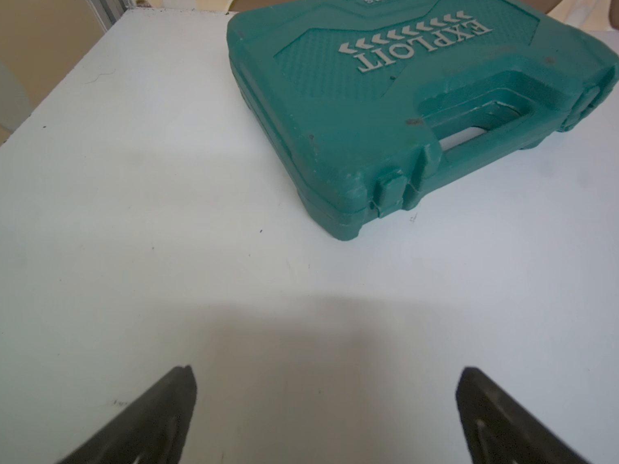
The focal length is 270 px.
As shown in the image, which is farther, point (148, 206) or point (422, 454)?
point (148, 206)

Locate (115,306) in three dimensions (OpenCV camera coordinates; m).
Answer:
(-0.109, 0.039, 0.162)

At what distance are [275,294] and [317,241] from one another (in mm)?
40

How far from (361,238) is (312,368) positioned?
77 mm

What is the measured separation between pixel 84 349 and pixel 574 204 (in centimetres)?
31.5

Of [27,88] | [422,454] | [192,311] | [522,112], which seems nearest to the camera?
[422,454]

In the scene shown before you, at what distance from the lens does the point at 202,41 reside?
1.002 ft

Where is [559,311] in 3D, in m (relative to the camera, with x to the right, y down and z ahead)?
(0.142, 0.042, 0.145)

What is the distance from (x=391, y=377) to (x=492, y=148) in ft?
0.465

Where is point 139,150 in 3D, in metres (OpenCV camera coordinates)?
(-0.134, -0.061, 0.224)

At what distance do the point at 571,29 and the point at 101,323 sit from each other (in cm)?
36.7

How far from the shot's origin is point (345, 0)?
0.713 ft

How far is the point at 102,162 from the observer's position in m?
0.219

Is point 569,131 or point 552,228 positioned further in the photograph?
point 569,131

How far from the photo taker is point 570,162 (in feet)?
0.654

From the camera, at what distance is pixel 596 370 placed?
0.427 ft

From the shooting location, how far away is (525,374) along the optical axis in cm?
13.2

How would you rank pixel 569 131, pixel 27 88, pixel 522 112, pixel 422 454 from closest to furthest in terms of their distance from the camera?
pixel 422 454
pixel 522 112
pixel 569 131
pixel 27 88

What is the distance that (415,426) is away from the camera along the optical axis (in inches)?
4.92

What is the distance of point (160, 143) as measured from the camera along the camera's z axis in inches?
8.95

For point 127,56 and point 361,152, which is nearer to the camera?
point 361,152

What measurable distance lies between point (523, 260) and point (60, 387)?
0.857 feet

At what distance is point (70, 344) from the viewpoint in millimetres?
153
